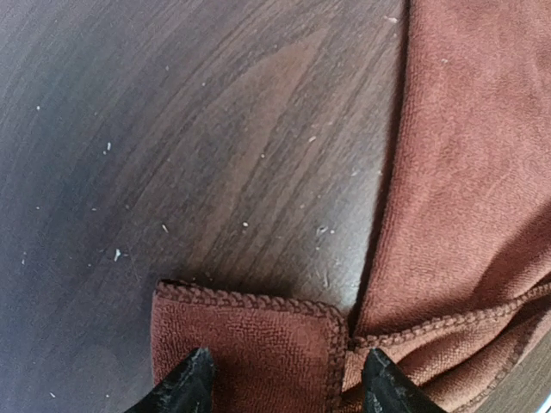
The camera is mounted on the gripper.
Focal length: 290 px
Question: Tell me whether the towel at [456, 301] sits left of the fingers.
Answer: No

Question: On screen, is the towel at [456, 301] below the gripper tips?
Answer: No

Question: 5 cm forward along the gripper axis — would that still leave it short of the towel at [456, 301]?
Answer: No

